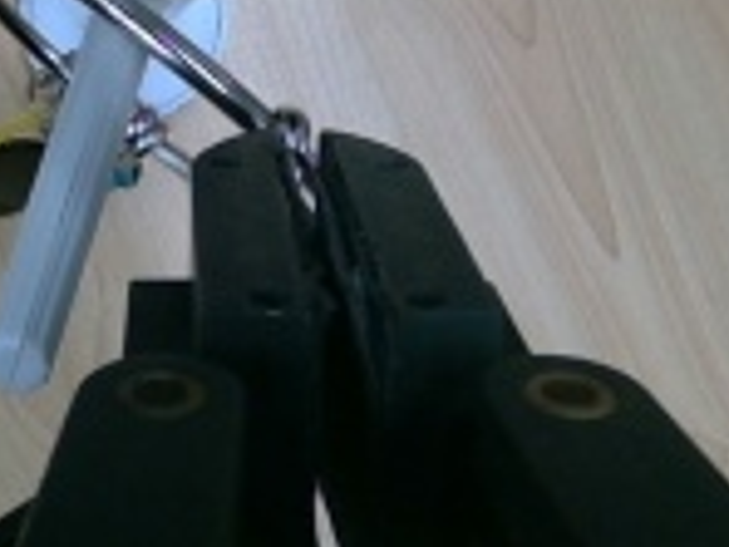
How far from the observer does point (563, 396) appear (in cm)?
7.6

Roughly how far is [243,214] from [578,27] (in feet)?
0.860

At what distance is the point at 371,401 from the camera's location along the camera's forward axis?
8.2 centimetres

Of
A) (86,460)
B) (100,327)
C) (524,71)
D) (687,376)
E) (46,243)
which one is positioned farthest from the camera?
(687,376)

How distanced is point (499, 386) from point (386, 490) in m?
0.013

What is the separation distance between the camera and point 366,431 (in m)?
0.083

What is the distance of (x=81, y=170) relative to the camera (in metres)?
0.099

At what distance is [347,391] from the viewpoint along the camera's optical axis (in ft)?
0.285

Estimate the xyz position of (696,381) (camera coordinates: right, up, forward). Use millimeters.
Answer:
(103, -33, 364)

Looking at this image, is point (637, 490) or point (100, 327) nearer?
point (637, 490)

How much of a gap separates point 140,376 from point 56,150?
4.2 cm

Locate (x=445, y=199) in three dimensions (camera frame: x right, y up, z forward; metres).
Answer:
(0.024, 0.023, 0.333)

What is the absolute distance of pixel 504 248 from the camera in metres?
0.340

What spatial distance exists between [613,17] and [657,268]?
0.262ft

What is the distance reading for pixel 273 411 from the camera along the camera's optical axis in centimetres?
8.0

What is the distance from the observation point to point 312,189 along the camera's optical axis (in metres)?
0.110

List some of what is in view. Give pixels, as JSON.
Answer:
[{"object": "wire ring", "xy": [115, 7]}]

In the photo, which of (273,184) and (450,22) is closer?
(273,184)
